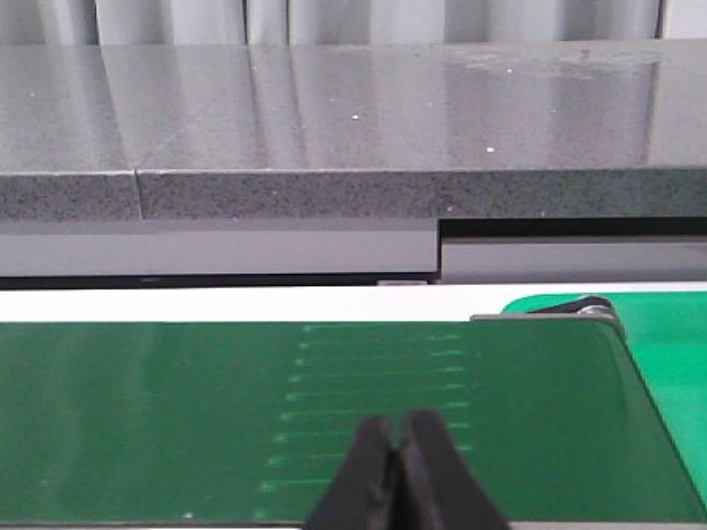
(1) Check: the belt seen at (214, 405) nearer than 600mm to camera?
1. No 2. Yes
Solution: 2
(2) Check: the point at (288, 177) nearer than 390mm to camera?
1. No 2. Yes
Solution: 1
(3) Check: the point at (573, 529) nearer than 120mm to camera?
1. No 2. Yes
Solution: 1
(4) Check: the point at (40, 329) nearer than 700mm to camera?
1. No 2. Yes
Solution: 2
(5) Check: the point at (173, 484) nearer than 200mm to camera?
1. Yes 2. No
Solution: 2
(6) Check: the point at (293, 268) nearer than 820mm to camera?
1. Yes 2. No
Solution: 1
